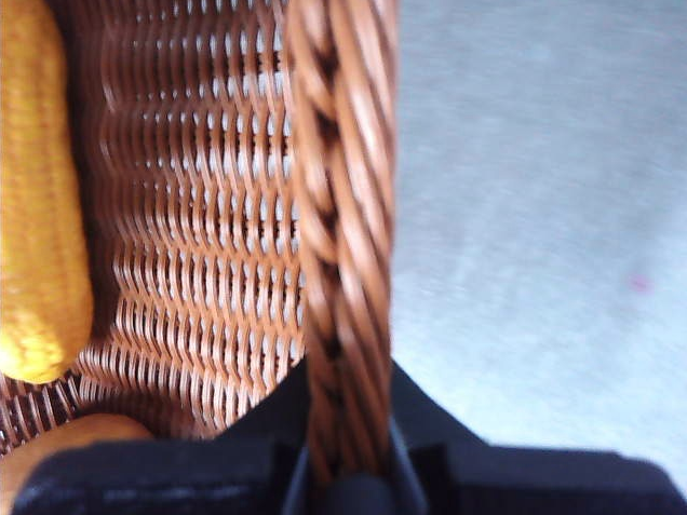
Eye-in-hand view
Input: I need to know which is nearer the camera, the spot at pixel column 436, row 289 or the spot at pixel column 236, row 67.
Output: The spot at pixel column 236, row 67.
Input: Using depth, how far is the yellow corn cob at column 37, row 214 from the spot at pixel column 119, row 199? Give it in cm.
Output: 3.1 centimetres.
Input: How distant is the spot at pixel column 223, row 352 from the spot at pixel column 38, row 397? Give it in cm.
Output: 11.1 centimetres.
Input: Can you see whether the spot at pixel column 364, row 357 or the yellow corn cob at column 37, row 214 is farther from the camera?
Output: The yellow corn cob at column 37, row 214.
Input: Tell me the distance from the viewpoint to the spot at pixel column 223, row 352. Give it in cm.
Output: 19.0 centimetres.
